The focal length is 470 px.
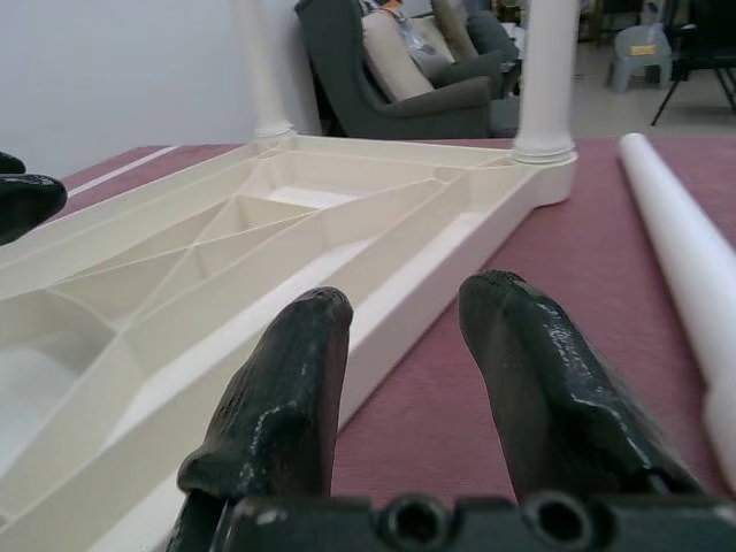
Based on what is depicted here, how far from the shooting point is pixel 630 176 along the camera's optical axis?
15.34 inches

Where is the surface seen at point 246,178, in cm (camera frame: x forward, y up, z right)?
(51.8, 10.1, -13.6)

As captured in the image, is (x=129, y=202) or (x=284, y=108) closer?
(x=129, y=202)

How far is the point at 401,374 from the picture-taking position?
9.35 inches

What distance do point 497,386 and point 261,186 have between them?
1.560 feet

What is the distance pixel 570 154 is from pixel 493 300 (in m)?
0.335

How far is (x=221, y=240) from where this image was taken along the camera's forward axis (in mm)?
320

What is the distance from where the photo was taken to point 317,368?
0.068 m

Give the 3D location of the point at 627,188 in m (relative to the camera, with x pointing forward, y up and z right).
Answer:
(0.402, 0.071, 0.223)

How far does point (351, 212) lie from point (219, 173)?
21.2 cm

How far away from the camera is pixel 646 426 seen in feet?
0.199

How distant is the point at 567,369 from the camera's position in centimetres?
6.4

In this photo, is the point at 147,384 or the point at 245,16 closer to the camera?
the point at 147,384

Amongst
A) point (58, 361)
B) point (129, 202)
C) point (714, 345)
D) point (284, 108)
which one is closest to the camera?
point (714, 345)

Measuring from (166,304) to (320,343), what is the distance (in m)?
0.208

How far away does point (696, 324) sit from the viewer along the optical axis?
214 mm

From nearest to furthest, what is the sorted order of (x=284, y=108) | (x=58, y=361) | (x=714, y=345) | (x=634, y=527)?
(x=634, y=527) → (x=714, y=345) → (x=58, y=361) → (x=284, y=108)

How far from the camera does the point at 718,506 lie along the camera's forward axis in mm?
54

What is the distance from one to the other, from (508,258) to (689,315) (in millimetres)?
119

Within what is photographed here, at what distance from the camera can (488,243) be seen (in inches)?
12.18

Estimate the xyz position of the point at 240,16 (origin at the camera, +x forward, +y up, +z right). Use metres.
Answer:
(0.519, 0.283, -0.143)

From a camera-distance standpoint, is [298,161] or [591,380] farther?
[298,161]
